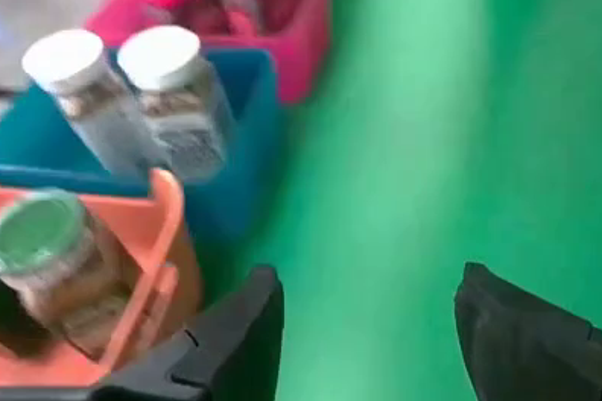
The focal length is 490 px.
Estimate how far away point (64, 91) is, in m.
0.299
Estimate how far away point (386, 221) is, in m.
0.333
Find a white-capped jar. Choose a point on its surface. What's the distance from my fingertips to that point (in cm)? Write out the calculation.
Where the fingertips would meet: pixel (368, 291), depth ≈ 11.0 cm
White-capped jar: pixel (184, 107), depth ≈ 30.1 cm
Forward = object depth − fingertip depth = 30.1 − 11.0 = 19.1 cm
Right of the fingertips ≈ -9.4 cm
Down from the fingertips ≈ -7.9 cm
Distance = √(forward² + right² + down²) = √(19.1² + (-9.4)² + (-7.9)²) = 22.7 cm
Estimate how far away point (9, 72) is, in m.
2.217
